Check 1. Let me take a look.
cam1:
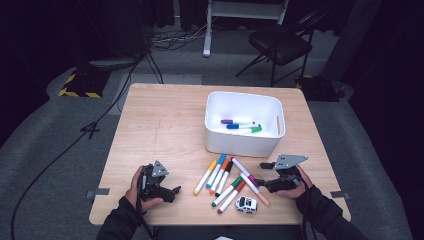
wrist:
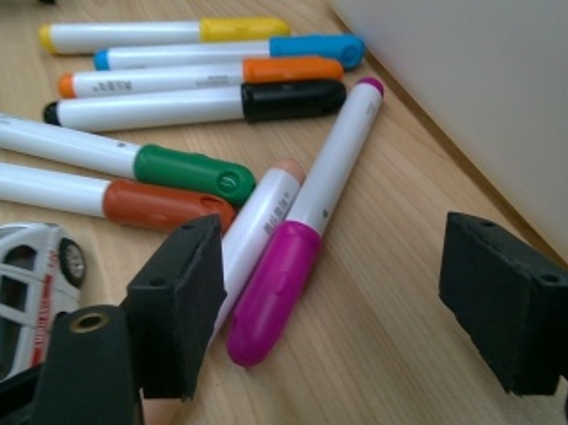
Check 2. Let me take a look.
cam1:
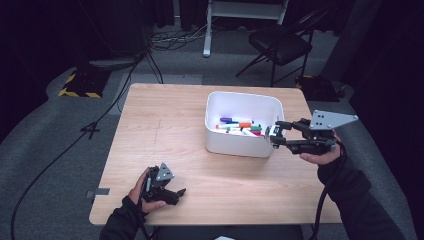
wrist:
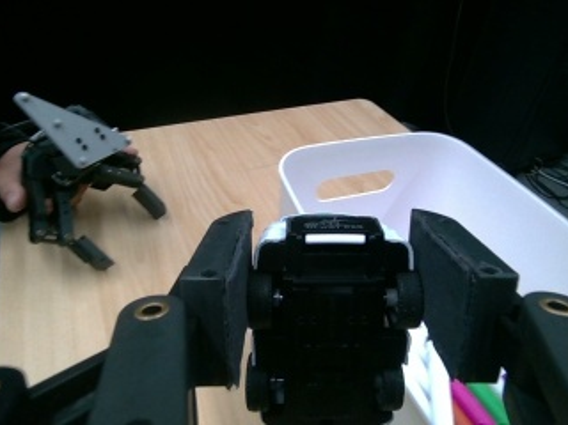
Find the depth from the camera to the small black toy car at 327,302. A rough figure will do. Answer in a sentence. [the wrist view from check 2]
Relative to the camera, the small black toy car at 327,302 sits at a depth of 9 cm.
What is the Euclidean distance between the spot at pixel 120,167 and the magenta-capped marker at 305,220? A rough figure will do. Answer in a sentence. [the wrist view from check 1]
The actual distance between the spot at pixel 120,167 and the magenta-capped marker at 305,220 is close to 8 cm.
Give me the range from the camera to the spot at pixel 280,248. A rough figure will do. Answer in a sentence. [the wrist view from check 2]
The distance from the camera to the spot at pixel 280,248 is 9 cm.
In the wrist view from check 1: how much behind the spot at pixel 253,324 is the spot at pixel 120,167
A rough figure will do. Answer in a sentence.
The front-to-back separation from the spot at pixel 253,324 back to the spot at pixel 120,167 is 4 cm.
